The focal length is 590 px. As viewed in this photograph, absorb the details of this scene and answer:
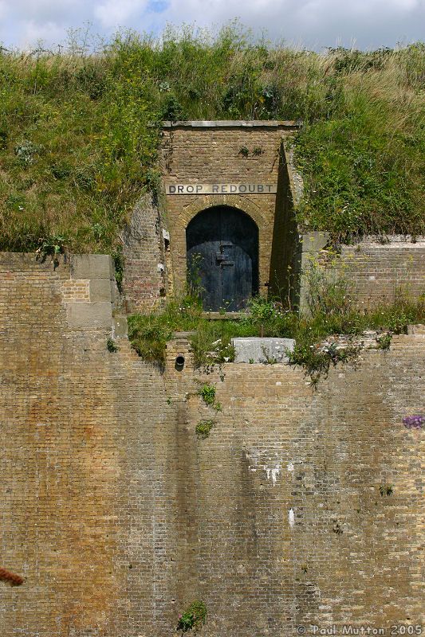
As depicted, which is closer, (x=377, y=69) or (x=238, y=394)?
(x=238, y=394)

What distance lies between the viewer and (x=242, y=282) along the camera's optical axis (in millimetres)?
13133

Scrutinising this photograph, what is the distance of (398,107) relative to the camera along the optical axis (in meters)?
13.8

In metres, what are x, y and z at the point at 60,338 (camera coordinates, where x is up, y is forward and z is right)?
(-0.32, 9.16, -2.37)

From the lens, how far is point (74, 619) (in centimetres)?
888

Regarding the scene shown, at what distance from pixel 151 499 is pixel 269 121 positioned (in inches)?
327

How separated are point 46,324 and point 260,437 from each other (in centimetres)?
376

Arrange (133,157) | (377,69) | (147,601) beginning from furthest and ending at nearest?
(377,69)
(133,157)
(147,601)

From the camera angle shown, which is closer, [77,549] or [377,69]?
[77,549]

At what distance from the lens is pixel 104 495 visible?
9000mm

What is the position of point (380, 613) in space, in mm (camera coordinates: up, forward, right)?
(-4484, 8914, 2554)

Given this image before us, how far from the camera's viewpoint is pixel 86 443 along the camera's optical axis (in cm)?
908

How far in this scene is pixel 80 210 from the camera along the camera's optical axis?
10.3m

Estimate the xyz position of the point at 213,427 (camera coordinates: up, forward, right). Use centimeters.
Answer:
(-170, 910, 1)

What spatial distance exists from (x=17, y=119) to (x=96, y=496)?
27.1 feet

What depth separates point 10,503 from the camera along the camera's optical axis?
8969 millimetres

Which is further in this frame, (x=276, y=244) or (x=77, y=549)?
(x=276, y=244)

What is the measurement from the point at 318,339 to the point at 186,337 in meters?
2.11

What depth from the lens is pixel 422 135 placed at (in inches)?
502

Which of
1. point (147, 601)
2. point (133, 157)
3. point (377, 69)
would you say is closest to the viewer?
point (147, 601)

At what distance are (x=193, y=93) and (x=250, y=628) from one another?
11.1 meters

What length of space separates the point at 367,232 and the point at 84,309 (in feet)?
17.0

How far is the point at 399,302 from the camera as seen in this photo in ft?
32.7
